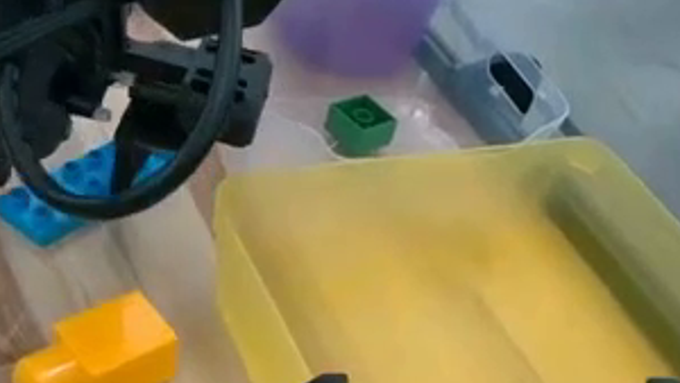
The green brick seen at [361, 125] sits 49.0 centimetres from the camera.
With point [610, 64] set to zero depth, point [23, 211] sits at -237.9 centimetres.
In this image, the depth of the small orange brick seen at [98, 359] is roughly 29.8 centimetres.
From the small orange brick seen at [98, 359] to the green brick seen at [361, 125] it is 24.7 centimetres.
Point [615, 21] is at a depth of 305.6 centimetres.
